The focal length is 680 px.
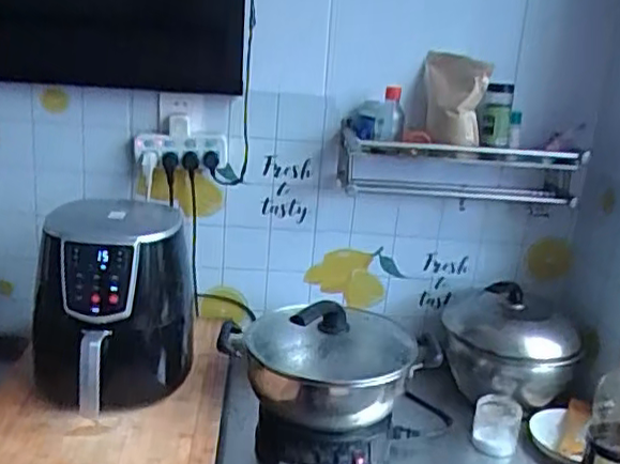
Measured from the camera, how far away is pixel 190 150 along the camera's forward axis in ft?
4.751

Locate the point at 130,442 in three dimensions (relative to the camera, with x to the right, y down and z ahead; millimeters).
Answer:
(-293, 343, 1119)

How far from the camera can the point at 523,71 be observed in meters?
1.376

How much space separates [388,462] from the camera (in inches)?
49.29

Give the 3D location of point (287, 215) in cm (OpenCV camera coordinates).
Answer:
(-5.1, -3.8, 155.5)

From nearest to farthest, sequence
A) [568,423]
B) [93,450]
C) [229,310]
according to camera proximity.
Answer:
1. [93,450]
2. [568,423]
3. [229,310]

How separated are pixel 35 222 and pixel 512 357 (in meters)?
1.045

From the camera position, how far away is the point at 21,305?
150.7 centimetres

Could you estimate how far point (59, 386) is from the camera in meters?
1.188

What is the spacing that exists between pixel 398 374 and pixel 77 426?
540 millimetres

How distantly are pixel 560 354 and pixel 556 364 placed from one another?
2.2 centimetres

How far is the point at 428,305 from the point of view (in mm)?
1596

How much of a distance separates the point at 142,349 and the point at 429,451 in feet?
1.892

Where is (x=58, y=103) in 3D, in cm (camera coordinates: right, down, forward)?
(-52.4, -26.9, 143.1)

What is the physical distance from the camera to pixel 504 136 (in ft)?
4.760

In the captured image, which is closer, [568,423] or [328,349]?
[328,349]

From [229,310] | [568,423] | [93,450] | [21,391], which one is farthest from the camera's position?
[229,310]

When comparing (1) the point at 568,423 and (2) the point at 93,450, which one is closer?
(2) the point at 93,450

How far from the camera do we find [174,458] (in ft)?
3.569

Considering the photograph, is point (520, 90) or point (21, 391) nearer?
point (21, 391)

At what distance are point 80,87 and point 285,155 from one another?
1.519 ft

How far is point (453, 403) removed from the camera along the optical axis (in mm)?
1457

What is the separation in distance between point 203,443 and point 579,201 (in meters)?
0.941
